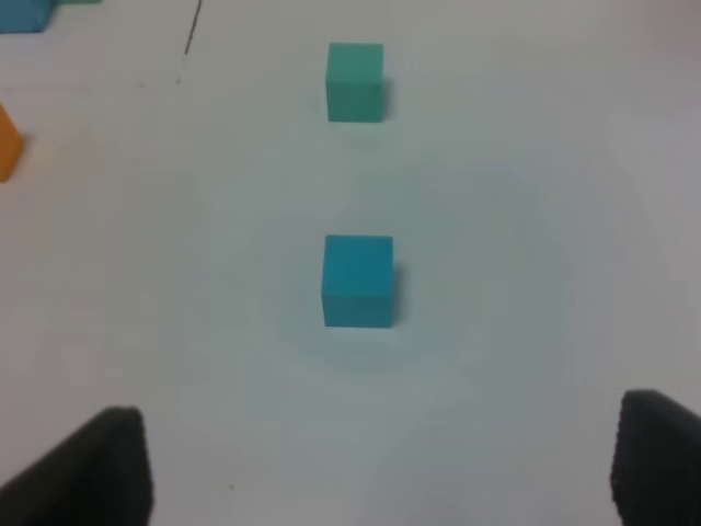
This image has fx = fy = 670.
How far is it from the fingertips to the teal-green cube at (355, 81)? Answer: 38.9 centimetres
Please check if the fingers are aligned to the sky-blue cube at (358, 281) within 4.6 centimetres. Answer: Nope
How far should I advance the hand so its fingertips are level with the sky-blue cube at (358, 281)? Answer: 24.3 centimetres
